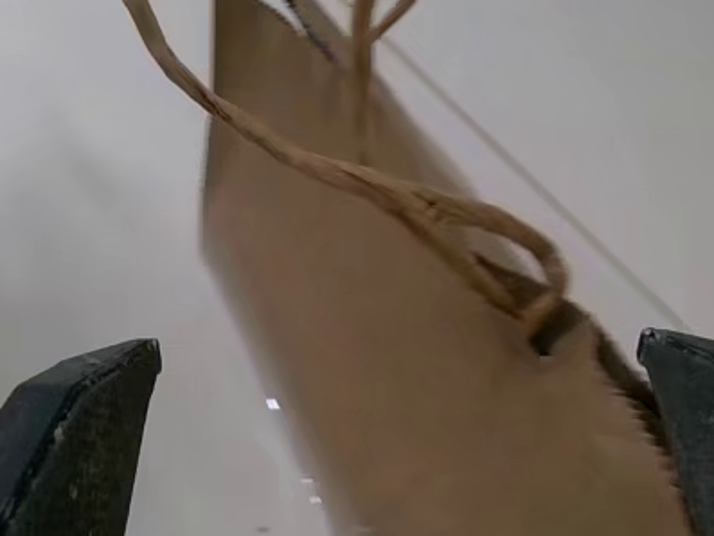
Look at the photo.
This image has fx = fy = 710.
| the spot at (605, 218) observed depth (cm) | 30.6 |
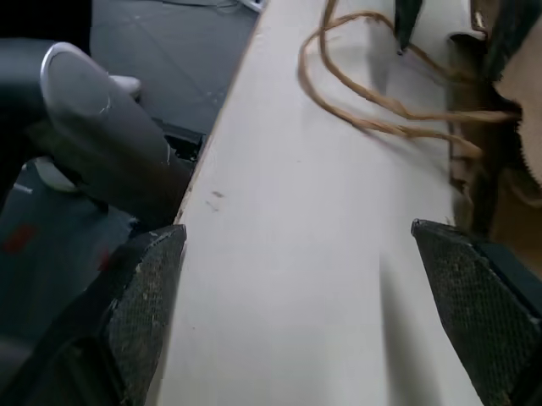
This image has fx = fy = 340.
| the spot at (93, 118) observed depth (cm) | 28.1 |
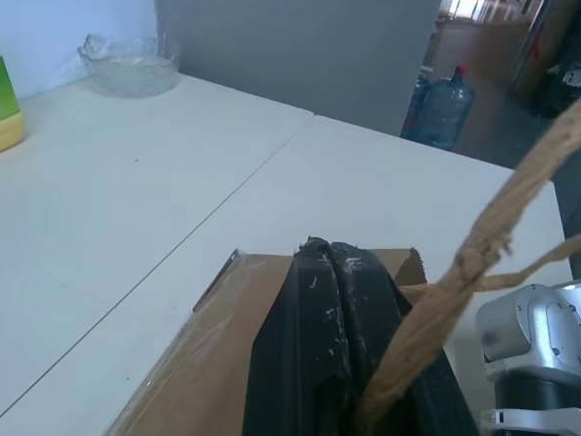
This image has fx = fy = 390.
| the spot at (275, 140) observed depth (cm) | 59.2 |
